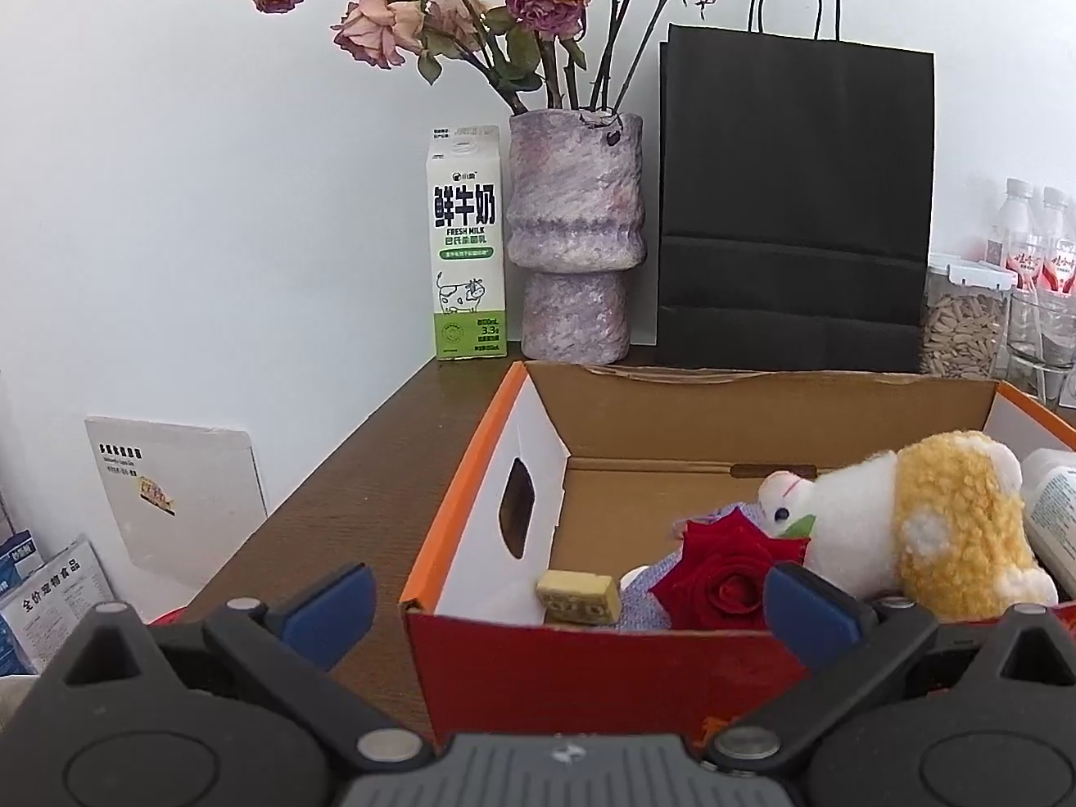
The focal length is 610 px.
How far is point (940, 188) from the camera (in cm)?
55.9
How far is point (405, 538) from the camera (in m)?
0.326
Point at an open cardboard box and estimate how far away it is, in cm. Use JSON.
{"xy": [576, 675], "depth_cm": 16.4}
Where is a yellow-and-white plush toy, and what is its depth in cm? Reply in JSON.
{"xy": [929, 523], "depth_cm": 18.9}
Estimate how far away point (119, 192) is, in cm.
70.0
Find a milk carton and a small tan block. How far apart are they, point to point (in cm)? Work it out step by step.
Milk carton: pixel (466, 244), depth ≈ 57.4 cm
Small tan block: pixel (580, 593), depth ≈ 24.3 cm
Offset across the image ≈ 26.1 cm
Depth offset = 57.4 - 24.3 = 33.1 cm
Distance = √(offset across the image² + depth offset²) = √(26.1² + 33.1²) = 42.2 cm
